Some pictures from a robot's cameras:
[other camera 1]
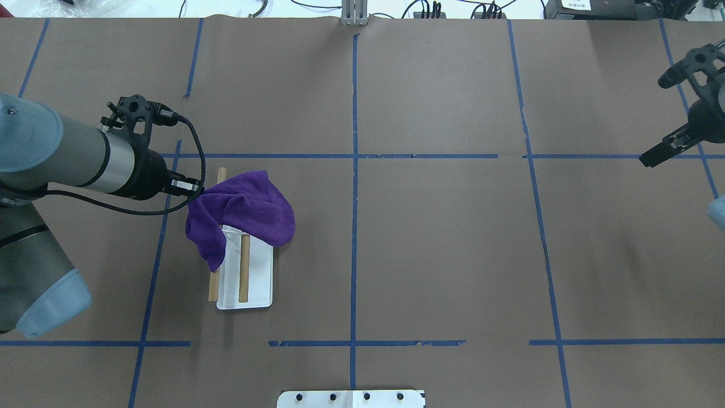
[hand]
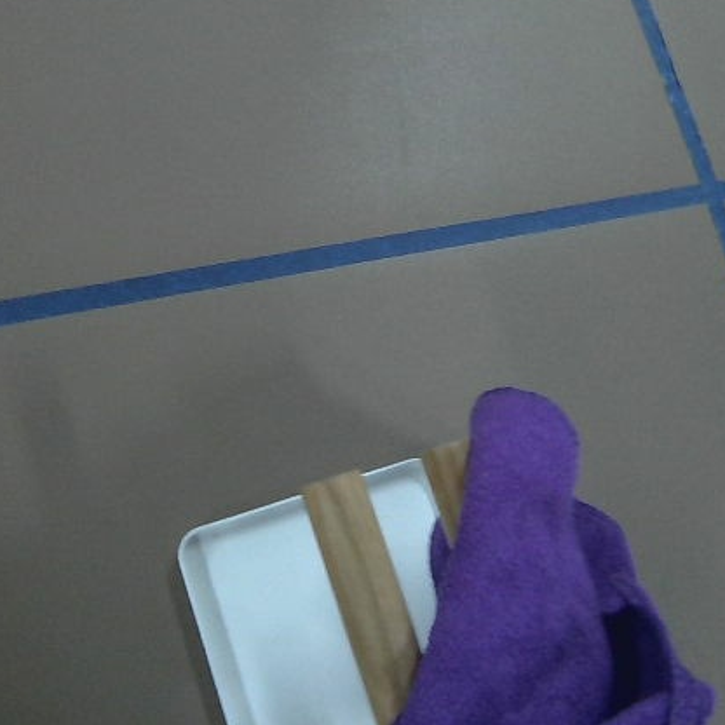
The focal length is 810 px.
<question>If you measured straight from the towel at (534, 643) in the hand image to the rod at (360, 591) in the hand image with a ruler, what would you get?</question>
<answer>4.8 cm.</answer>
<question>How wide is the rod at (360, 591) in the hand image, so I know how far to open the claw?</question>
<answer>1.7 cm.</answer>
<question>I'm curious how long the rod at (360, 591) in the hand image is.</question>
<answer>6.2 cm.</answer>
